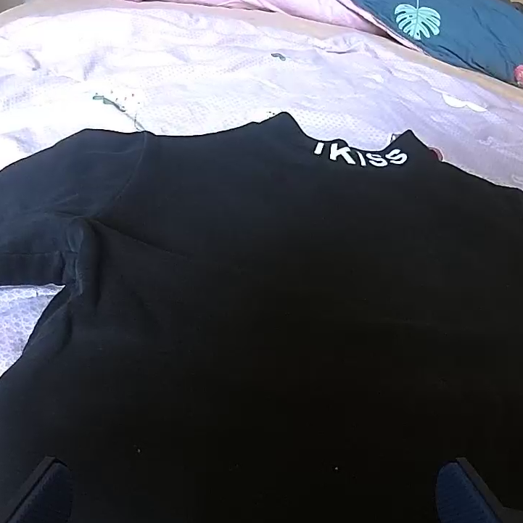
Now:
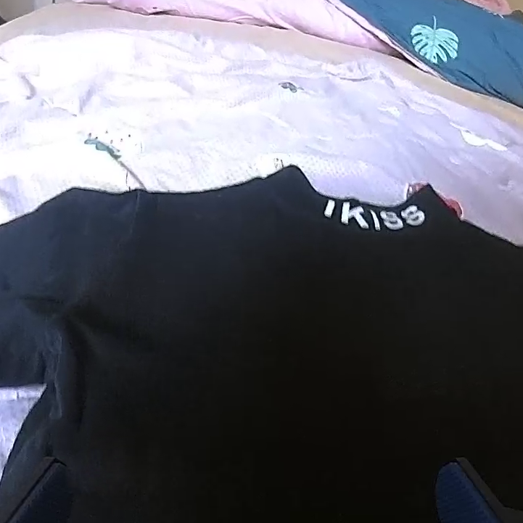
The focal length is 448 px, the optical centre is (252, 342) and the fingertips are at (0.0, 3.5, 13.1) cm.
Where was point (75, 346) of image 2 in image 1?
[94, 240]
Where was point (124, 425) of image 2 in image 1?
[139, 306]
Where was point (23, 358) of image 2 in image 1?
[45, 257]
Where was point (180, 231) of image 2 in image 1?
[184, 166]
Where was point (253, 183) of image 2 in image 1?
[248, 127]
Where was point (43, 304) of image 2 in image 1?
[62, 213]
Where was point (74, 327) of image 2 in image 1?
[94, 225]
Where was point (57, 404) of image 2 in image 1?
[77, 287]
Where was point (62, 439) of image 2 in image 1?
[81, 317]
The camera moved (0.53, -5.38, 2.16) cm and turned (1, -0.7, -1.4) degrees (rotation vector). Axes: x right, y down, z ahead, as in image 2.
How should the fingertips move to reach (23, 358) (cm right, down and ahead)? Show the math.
In image 1: (45, 257)
Lens distortion: too large to triangulate
Depth by eye ≈ 20.2 cm
Right of the camera ≈ -11.4 cm
Down from the camera ≈ 0.8 cm
Offset = (right, down, depth) - fingertips = (-11.4, 0.8, 20.2) - (0.0, 3.5, 13.1) = (-11.4, -2.7, 7.1) cm
Between the fingers? no
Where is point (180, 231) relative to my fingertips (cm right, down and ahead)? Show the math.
In image 1: (184, 166)
Lens distortion: too large to triangulate
Depth by eye ≈ 29.4 cm
Right of the camera ≈ -4.8 cm
Down from the camera ≈ -7.5 cm
Offset = (right, down, depth) - fingertips = (-4.8, -7.5, 29.4) - (0.0, 3.5, 13.1) = (-4.8, -11.0, 16.3) cm
Between the fingers? no
